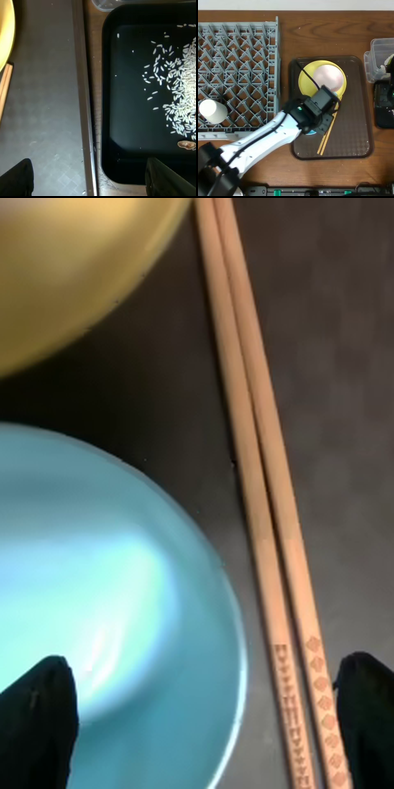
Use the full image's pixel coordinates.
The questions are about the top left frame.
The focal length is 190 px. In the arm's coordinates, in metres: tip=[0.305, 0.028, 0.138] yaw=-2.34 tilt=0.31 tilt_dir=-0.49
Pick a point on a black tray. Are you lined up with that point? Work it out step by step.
Black tray: at (135, 146)
Spot straight below the gripper: (96, 117)
Offset right in the image ≈ 0.049 m
Offset up in the image ≈ -0.036 m
Image right, in the arm's axes = (cos(yaw), sin(yaw)) = (cos(-2.34), sin(-2.34)) = (-0.696, -0.718)
Image up, in the arm's axes = (-sin(yaw), cos(yaw)) = (0.718, -0.696)
Move = offset right × image right + offset up × image up = 0.049 × (-0.696, -0.718) + (-0.036) × (0.718, -0.696) = (-0.060, -0.010) m
Target = tip + move = (0.305, 0.028) + (-0.060, -0.010) = (0.245, 0.018) m
Distance to move = √((-0.060)² + (-0.010)²) = 0.061 m
Lined up (within 0.02 m)? 0.061 ≥ 0.02, so no
